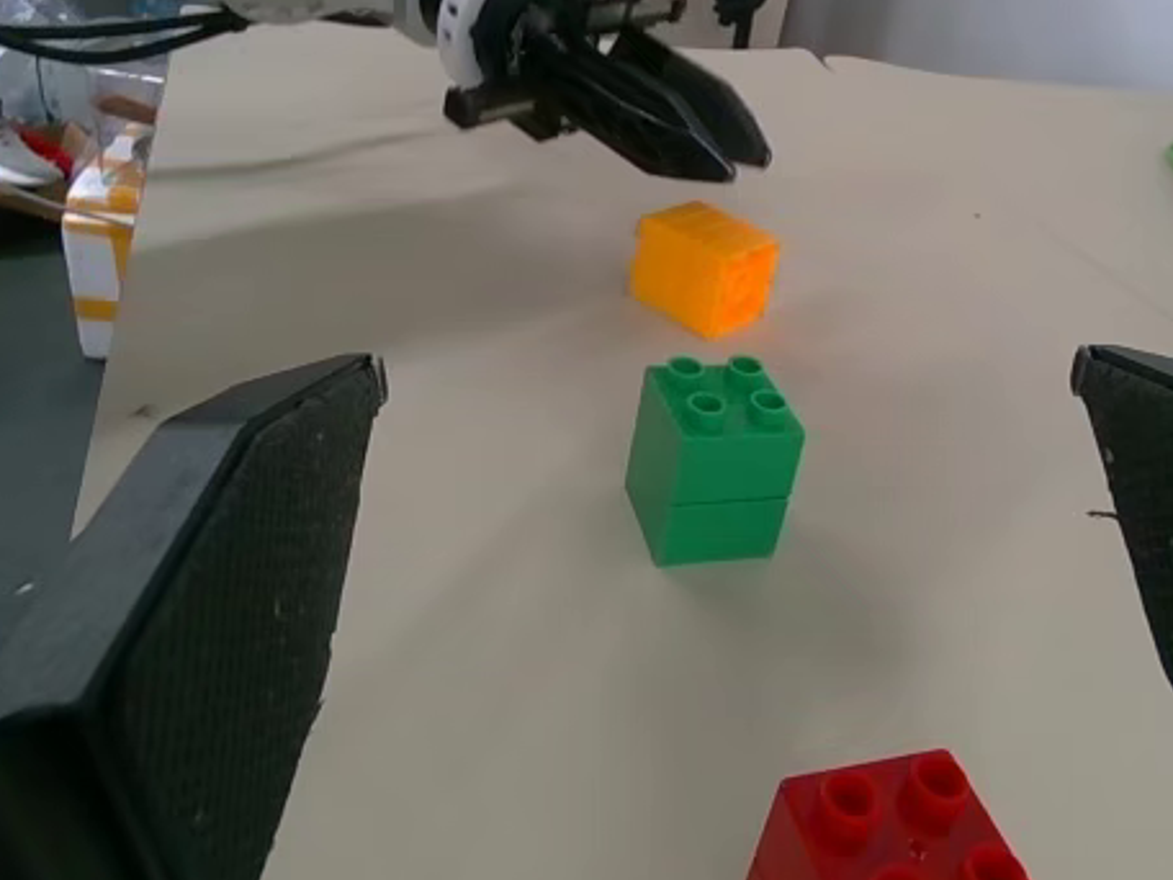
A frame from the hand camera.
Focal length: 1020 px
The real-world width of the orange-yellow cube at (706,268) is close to 5 centimetres.
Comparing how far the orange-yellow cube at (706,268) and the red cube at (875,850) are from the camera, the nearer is the red cube.
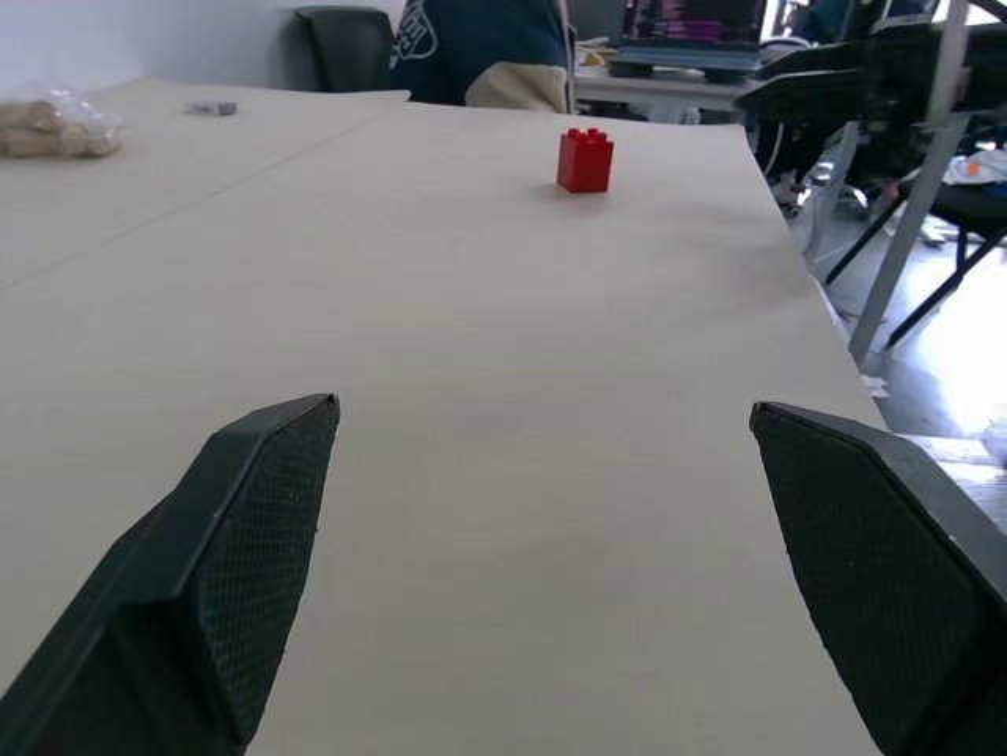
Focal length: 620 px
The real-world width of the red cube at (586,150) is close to 4 centimetres.
